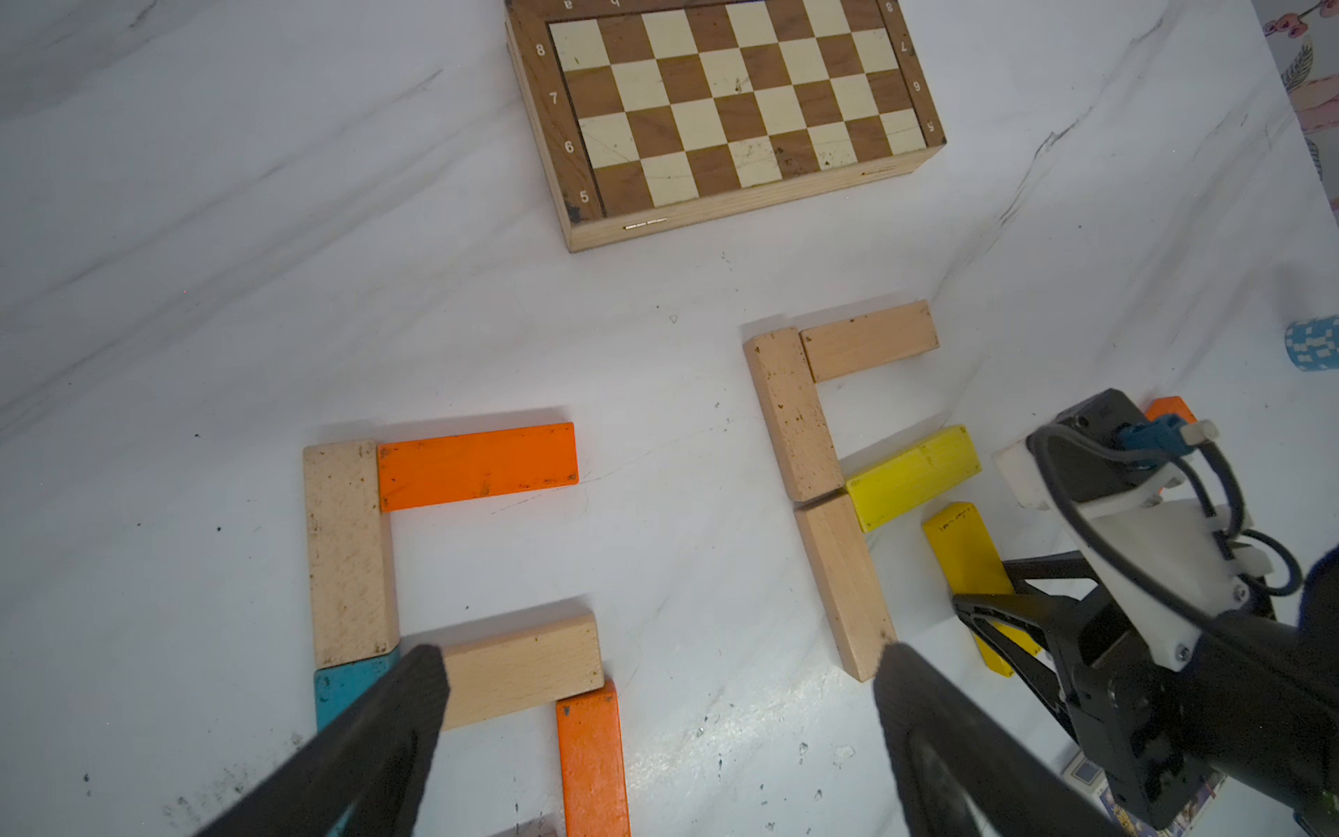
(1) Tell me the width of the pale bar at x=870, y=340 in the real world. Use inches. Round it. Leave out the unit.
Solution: 1
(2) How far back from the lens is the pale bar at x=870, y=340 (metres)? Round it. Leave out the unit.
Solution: 0.28
